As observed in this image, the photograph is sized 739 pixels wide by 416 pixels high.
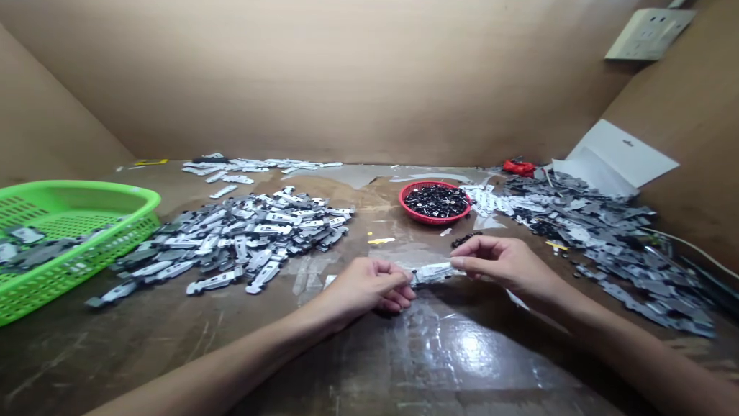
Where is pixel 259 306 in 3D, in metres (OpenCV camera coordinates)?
(-0.138, 0.165, 0.324)

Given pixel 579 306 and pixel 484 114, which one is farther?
pixel 484 114

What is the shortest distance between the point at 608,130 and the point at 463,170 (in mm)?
339

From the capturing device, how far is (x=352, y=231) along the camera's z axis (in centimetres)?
42.8

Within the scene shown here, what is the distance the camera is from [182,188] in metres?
0.55

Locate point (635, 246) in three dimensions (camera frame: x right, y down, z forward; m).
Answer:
(0.471, 0.090, 0.363)

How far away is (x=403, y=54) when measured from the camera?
38.4 cm

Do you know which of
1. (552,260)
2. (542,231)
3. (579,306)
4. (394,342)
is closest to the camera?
(579,306)

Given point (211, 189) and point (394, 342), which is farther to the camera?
point (211, 189)

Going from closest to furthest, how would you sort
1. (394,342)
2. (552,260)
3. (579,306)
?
1. (579,306)
2. (394,342)
3. (552,260)

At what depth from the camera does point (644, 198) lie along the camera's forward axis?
0.39 meters

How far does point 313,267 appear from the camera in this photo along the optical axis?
1.208ft

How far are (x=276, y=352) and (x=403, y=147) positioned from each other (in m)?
0.55

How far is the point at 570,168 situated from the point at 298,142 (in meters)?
0.72

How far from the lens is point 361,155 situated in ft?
2.01

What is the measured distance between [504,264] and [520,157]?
1.618ft

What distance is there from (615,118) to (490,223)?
0.43 m

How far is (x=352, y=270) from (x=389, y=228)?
0.541 feet

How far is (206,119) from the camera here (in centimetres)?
56.6

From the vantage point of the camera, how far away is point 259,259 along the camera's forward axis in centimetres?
36.6

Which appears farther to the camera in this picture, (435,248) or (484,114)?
(484,114)

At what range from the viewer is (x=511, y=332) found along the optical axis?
282 mm

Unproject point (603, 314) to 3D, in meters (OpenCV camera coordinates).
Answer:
(0.223, 0.133, 0.207)
